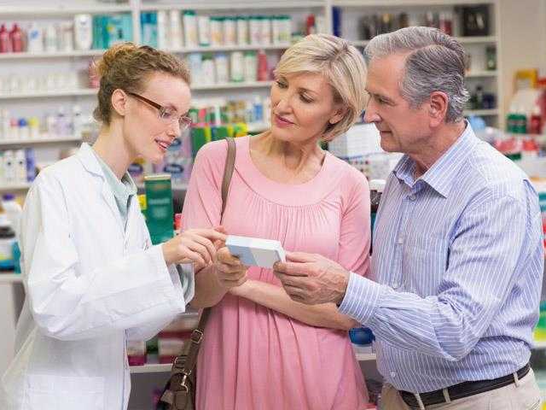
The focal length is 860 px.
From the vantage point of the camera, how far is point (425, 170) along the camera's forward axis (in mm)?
2102

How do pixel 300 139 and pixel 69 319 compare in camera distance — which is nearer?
pixel 69 319

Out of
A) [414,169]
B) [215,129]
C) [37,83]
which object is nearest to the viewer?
[414,169]

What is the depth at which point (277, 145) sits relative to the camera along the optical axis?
2.41 meters

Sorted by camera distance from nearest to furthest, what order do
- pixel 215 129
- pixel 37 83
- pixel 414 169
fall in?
pixel 414 169
pixel 215 129
pixel 37 83

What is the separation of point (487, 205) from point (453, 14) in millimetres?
7361

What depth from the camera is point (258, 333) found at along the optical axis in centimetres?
233

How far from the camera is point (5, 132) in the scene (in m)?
7.94

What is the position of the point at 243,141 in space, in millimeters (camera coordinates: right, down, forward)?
(-83, -178, 2416)

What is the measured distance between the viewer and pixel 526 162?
13.7ft

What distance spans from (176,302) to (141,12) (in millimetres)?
6490

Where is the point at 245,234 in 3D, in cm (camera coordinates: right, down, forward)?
(-7, 8, 229)

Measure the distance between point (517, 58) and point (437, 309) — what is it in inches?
317

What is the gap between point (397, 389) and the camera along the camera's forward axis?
2107 mm

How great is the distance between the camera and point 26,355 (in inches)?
76.9

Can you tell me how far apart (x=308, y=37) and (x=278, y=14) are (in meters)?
6.17

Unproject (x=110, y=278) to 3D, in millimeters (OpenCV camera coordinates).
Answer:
(-346, 155, 1832)

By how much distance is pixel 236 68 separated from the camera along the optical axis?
8203 millimetres

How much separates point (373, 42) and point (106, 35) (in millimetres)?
6259

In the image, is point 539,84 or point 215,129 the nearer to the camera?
point 215,129

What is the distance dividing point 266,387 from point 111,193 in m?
0.71

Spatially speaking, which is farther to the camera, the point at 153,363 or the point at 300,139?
the point at 153,363

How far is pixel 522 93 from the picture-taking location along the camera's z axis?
28.4ft
